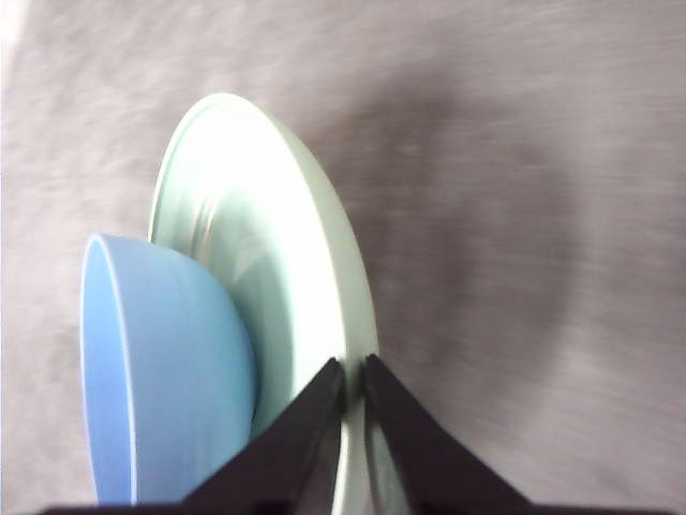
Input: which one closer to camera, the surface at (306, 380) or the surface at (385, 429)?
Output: the surface at (385, 429)
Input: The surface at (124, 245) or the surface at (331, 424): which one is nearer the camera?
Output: the surface at (331, 424)
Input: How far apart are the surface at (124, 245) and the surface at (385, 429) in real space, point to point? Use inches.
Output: 5.2 inches
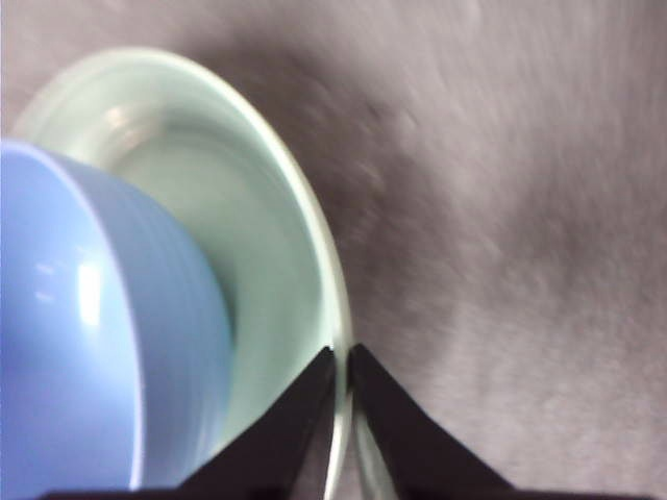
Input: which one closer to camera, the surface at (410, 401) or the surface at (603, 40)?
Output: the surface at (410, 401)
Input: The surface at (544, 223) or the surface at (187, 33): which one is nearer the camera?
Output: the surface at (544, 223)
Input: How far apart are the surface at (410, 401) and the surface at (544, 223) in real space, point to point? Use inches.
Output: 3.5 inches
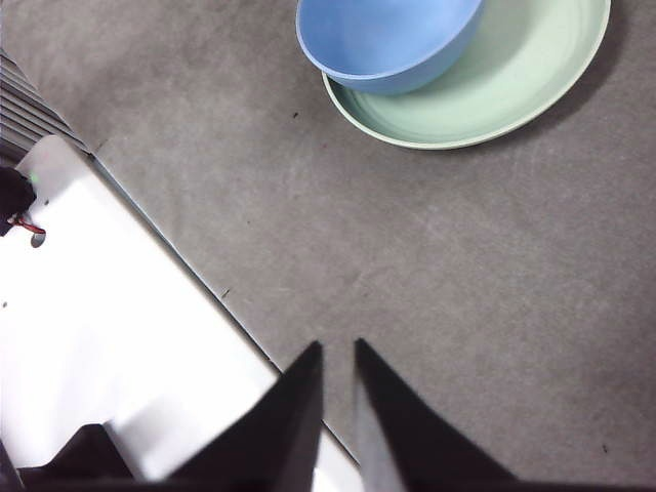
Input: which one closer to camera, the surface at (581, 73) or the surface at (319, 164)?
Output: the surface at (581, 73)
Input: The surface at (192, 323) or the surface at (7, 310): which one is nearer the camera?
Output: the surface at (192, 323)
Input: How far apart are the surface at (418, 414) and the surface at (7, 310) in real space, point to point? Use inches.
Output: 19.2 inches
